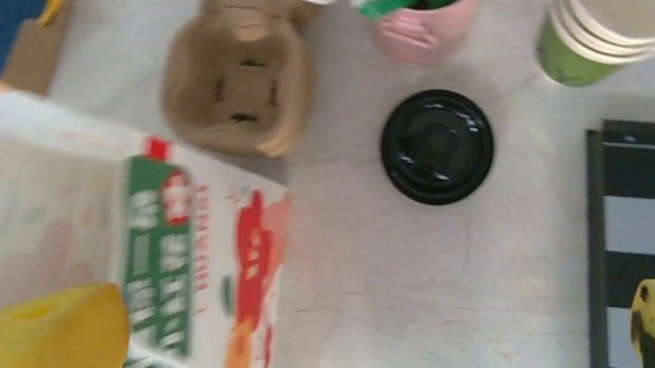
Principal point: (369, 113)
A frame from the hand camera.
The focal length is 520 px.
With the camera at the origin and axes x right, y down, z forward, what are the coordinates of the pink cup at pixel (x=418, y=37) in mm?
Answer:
37, -57, 396
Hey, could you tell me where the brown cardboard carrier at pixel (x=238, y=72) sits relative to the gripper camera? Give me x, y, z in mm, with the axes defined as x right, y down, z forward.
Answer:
-108, -34, 431
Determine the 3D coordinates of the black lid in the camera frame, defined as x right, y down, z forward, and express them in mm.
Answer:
54, 19, 422
